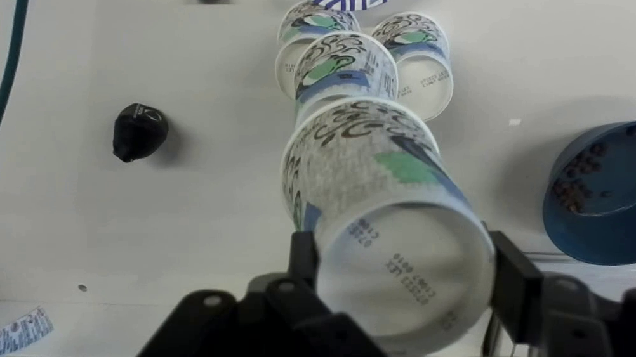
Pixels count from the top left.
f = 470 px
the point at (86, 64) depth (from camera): 0.525 m
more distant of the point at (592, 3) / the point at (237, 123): the point at (237, 123)
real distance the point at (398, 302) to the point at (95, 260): 0.615 m
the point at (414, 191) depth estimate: 0.148 m
